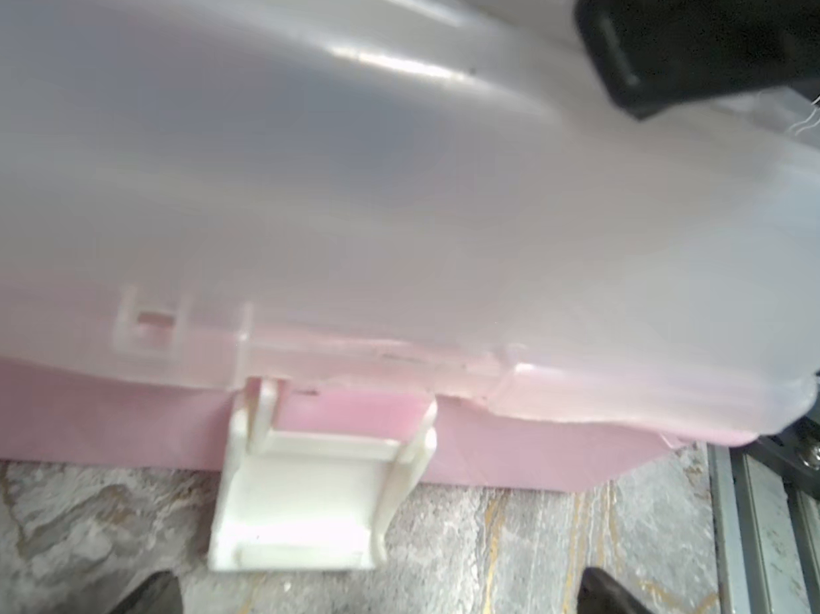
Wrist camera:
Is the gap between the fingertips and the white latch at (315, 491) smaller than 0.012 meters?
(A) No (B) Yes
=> A
